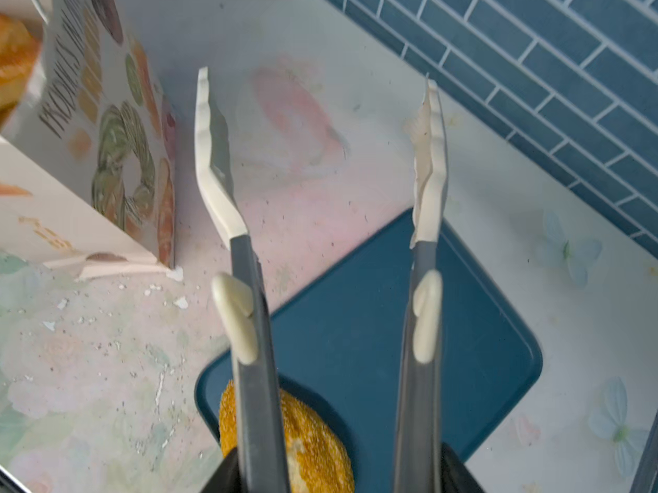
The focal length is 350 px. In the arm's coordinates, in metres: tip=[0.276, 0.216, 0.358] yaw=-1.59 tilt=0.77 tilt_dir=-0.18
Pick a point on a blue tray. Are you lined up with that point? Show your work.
Blue tray: pixel (338, 328)
Spot straight below the gripper: (288, 396)
Error right in the image ≈ 0.061 m
Error up in the image ≈ 0.072 m
Image right, in the arm's axes = (cos(yaw), sin(yaw)) = (cos(-1.59), sin(-1.59)) = (-0.019, -1.000)
Image up, in the arm's axes = (-sin(yaw), cos(yaw)) = (1.000, -0.019)
Move = error right × image right + error up × image up = 0.061 × (-0.019, -1.000) + 0.072 × (1.000, -0.019) = (0.071, -0.062) m
Goal = tip + move = (0.276, 0.216) + (0.071, -0.062) = (0.347, 0.154) m
Length of the move = √(0.071² + (-0.062)²) = 0.094 m
Lined up (within 0.02 m)? 0.094 ≥ 0.02, so no
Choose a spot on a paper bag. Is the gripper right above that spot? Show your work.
Paper bag: pixel (56, 188)
Spot straight below the gripper: (288, 396)
Error right in the image ≈ -0.159 m
Error up in the image ≈ 0.129 m
Image right, in the arm's axes = (cos(yaw), sin(yaw)) = (cos(-1.59), sin(-1.59)) = (-0.019, -1.000)
Image up, in the arm's axes = (-sin(yaw), cos(yaw)) = (1.000, -0.019)
Move = error right × image right + error up × image up = -0.159 × (-0.019, -1.000) + 0.129 × (1.000, -0.019) = (0.132, 0.157) m
Goal = tip + move = (0.276, 0.216) + (0.132, 0.157) = (0.408, 0.373) m
Length of the move = √(0.132² + 0.157²) = 0.205 m
Lined up (within 0.02 m)? 0.205 ≥ 0.02, so no
